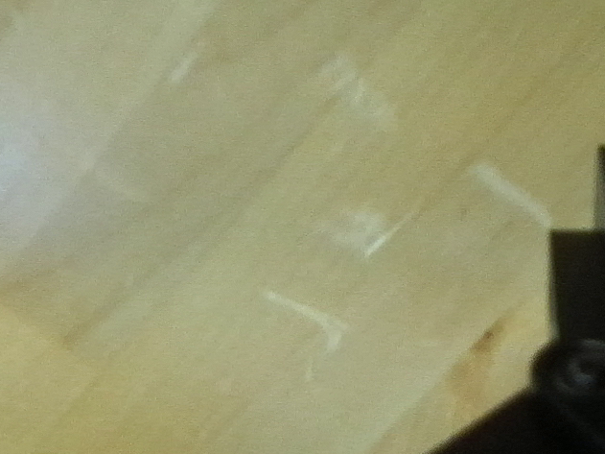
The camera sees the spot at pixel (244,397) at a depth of 8.8 inches.
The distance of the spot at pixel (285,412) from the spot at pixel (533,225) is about 2.7 inches.
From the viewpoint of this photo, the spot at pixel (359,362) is 8.5 inches away.
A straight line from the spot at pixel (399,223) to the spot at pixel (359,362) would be 1.3 inches long.
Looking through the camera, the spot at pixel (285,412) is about 8.8 inches away.
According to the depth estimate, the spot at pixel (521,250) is 7.9 inches from the camera.
